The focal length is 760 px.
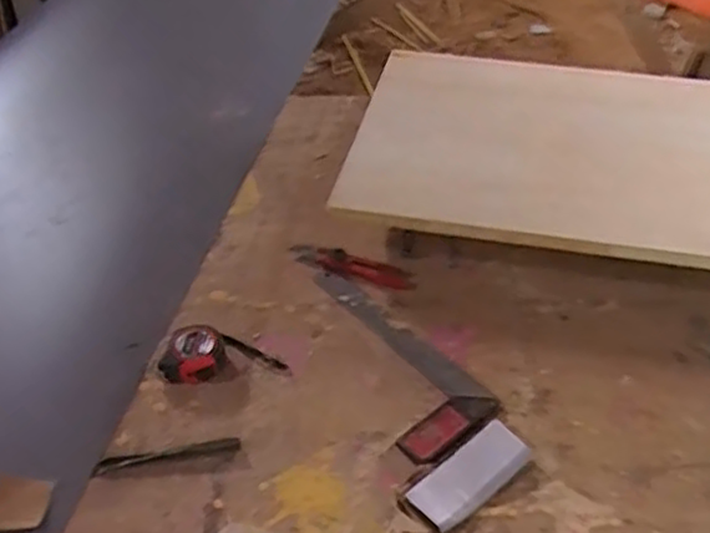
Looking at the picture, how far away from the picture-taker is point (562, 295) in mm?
1008

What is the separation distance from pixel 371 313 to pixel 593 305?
0.961 feet

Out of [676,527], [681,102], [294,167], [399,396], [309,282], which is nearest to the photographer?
[676,527]

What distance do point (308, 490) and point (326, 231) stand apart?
40.1 cm

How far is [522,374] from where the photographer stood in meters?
0.899

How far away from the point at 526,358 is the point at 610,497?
19.6cm

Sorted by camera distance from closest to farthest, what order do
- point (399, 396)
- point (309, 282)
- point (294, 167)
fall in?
1. point (399, 396)
2. point (309, 282)
3. point (294, 167)

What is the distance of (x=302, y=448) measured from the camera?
0.817m

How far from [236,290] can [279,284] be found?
58 mm

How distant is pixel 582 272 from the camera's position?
1035 millimetres

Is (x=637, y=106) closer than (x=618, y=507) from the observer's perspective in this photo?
No

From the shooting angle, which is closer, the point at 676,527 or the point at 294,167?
the point at 676,527

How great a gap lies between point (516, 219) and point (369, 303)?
0.753 ft

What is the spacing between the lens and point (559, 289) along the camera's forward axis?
1016 mm

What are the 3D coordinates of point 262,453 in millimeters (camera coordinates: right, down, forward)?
(-99, 200, 812)

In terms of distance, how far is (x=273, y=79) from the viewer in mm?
1334

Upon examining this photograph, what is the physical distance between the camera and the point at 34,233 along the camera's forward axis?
3.512 ft

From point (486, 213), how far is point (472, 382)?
0.796 ft

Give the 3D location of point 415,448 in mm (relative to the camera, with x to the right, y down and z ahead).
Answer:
(64, 194, 809)

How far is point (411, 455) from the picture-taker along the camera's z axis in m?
0.804

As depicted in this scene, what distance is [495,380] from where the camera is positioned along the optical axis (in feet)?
2.923

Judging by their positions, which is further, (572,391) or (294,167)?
(294,167)

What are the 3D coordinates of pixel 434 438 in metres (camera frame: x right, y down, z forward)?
(0.085, 0.186, 0.819)
